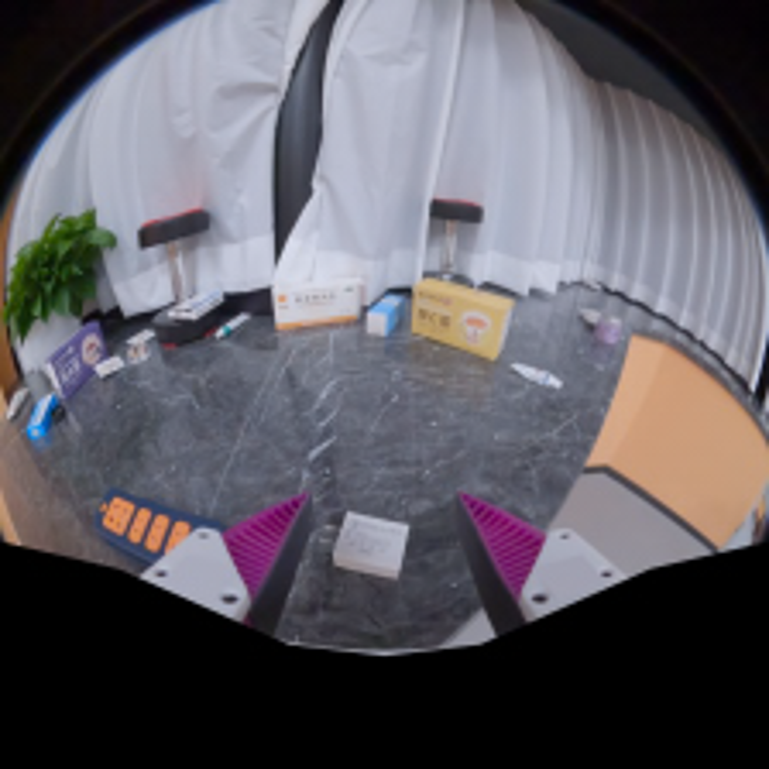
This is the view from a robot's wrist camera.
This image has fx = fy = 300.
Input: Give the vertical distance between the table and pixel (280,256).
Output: Its height is 134 millimetres.
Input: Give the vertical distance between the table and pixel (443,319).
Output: Its height is 46 millimetres.
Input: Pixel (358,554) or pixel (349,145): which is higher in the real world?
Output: It's pixel (349,145).
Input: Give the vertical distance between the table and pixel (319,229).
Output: Its height is 186 millimetres.
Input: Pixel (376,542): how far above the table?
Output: Its height is 28 millimetres.
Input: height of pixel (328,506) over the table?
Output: Its height is 0 millimetres.
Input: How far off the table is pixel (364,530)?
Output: It's 29 millimetres up.
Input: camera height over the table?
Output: It's 243 millimetres up.
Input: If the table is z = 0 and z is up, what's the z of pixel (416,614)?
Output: It's 0 millimetres up.
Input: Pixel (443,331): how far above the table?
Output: Its height is 25 millimetres.
